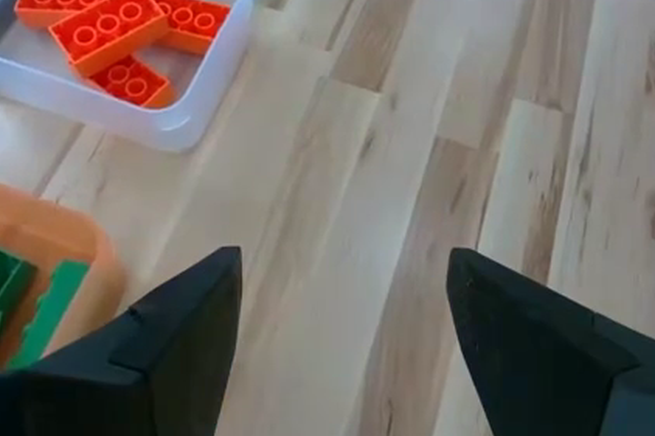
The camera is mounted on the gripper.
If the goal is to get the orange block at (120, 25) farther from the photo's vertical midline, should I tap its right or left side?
right
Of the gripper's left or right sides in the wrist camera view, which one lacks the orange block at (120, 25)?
right
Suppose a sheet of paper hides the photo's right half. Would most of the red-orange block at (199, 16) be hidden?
no
